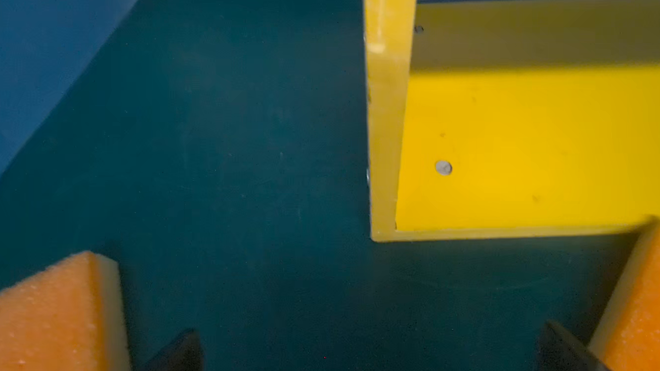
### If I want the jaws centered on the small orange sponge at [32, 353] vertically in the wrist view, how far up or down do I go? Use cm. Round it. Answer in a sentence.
Viewed through the wrist-mounted camera, the small orange sponge at [32, 353] is displaced vertically from the gripper's boresight by 5cm down.

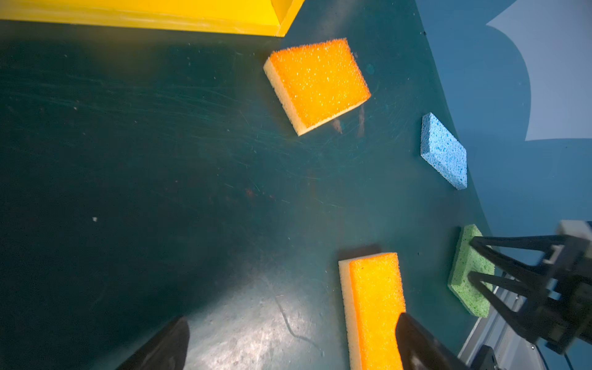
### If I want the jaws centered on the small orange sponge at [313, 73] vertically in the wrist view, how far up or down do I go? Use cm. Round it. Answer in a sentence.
Viewed through the wrist-mounted camera, the small orange sponge at [313, 73] is displaced vertically from the gripper's boresight by 10cm up.

